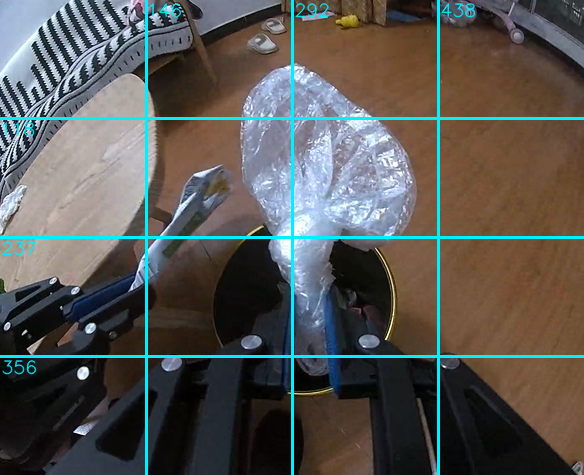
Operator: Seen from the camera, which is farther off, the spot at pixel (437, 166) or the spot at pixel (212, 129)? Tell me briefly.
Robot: Probably the spot at pixel (212, 129).
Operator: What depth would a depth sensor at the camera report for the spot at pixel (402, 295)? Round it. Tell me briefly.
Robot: Roughly 54 centimeters from the viewpoint.
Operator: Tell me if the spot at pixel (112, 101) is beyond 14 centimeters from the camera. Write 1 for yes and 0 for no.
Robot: 1
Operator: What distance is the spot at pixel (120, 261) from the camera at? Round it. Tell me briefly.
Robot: 19 centimeters.
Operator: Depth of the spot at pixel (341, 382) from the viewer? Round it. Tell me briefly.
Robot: The spot at pixel (341, 382) sits about 7 centimeters away.
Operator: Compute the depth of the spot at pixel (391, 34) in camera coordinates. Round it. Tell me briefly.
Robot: I'd say 109 centimeters.
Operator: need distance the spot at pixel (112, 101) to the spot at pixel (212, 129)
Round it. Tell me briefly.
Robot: 60 centimeters
